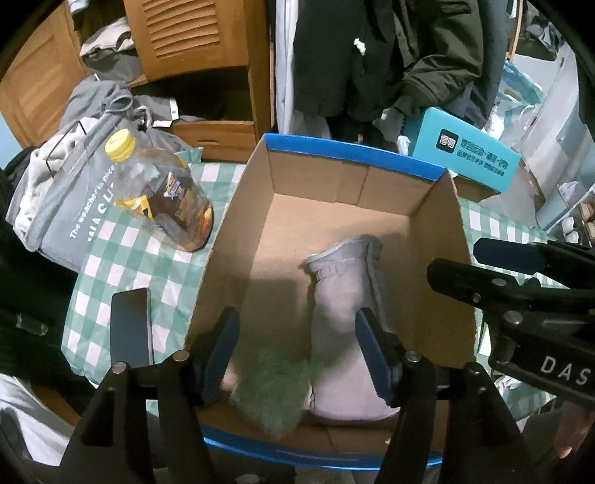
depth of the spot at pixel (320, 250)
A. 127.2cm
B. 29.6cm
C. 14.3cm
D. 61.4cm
B.
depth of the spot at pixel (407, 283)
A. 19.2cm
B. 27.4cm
B.
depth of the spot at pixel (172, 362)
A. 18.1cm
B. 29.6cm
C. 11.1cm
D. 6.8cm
D.
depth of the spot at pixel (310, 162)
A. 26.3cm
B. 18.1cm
A.
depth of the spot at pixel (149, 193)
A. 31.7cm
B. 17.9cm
B.
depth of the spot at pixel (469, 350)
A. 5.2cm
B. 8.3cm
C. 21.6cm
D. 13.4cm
D.
